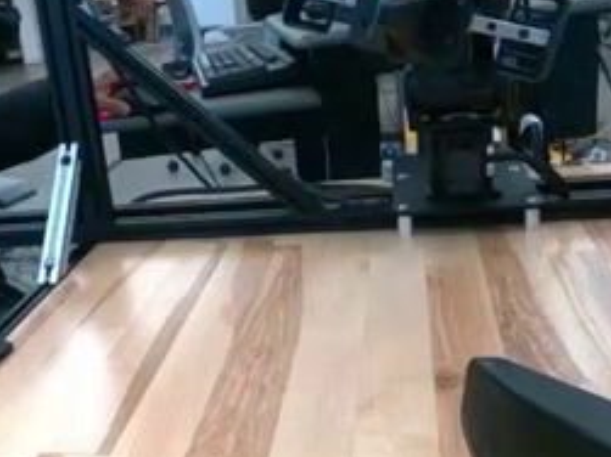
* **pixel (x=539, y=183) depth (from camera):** 79.1 centimetres
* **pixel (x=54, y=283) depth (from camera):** 68.3 centimetres
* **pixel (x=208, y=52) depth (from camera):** 138.5 centimetres
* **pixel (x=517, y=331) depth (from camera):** 55.6 centimetres
